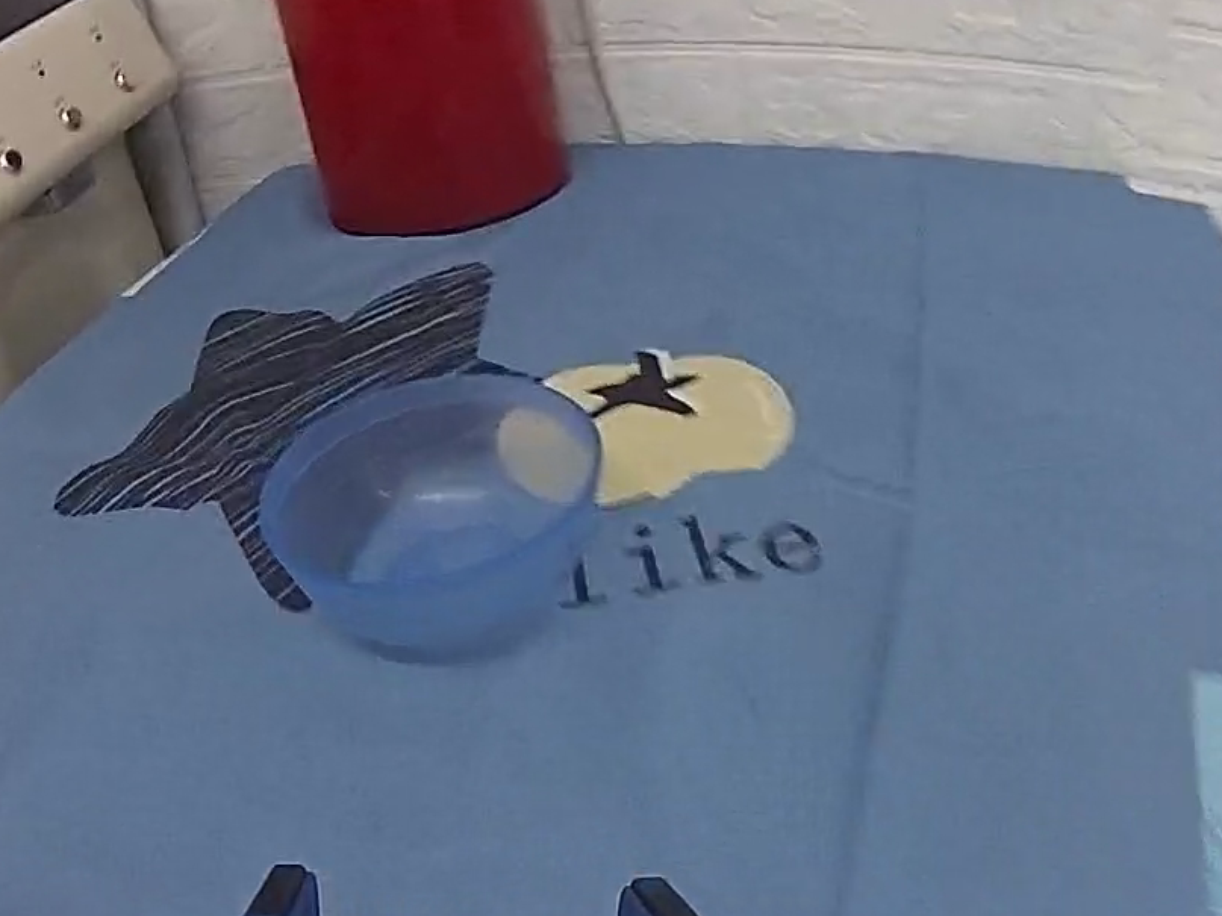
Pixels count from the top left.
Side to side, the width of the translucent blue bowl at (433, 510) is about 98 mm.
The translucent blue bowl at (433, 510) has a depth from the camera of 386 mm.
